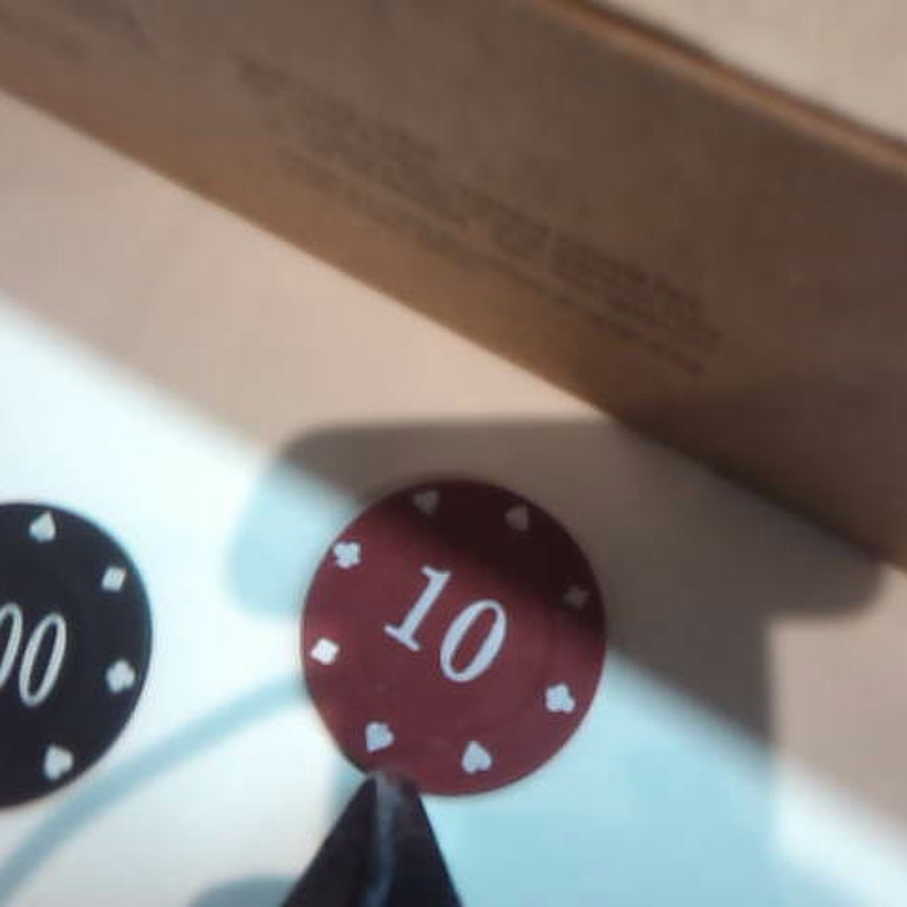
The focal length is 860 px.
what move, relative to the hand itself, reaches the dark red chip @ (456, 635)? right: 0.7 centimetres, then up: 0.5 centimetres, then forward: 1.8 centimetres
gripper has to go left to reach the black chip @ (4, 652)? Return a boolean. true
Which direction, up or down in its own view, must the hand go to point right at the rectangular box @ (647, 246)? up
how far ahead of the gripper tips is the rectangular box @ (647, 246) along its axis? about 0.7 centimetres
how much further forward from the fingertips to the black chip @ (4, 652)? about 1.8 centimetres
